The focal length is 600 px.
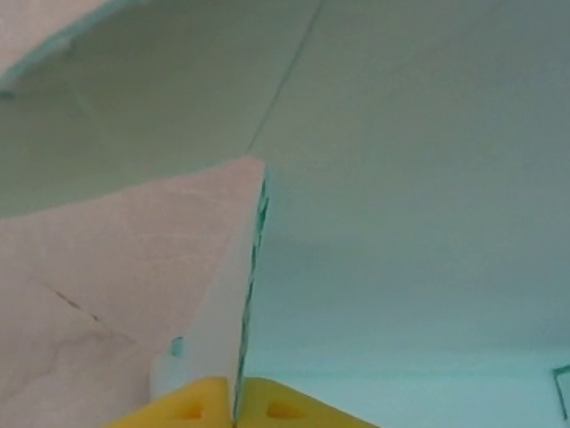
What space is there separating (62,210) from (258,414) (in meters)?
0.156

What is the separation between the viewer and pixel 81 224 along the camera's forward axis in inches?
8.35

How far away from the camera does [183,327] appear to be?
209 millimetres

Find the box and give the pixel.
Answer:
[484, 171]

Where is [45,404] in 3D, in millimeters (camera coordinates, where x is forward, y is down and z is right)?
(186, 60, -76)

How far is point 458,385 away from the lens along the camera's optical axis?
22.7 centimetres

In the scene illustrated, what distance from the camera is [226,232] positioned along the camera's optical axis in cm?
22.8

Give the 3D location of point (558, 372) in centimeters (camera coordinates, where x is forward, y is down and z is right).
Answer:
(23.5, 5.8, 10.1)

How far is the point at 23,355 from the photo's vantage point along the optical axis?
189 millimetres

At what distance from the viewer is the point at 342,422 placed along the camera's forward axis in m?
0.078

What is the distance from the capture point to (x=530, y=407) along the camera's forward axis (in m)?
0.231

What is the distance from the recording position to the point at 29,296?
0.647 ft

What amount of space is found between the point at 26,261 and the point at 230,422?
0.489 feet
